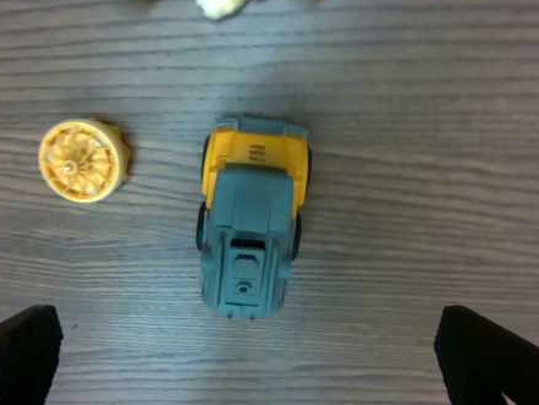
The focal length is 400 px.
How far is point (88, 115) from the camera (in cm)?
25.5
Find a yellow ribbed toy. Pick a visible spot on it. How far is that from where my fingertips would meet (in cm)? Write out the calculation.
Where the fingertips would meet: at (241, 328), depth ≈ 9.5 cm
Yellow ribbed toy: at (83, 149), depth ≈ 23.8 cm
Forward = object depth − fingertip depth = 23.8 − 9.5 = 14.3 cm
Right of the fingertips ≈ -9.5 cm
Down from the fingertips ≈ -5.5 cm
Total distance = √(forward² + right² + down²) = √(14.3² + (-9.5)² + (-5.5)²) = 18.0 cm
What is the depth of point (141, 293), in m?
0.289
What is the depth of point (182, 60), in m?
0.243
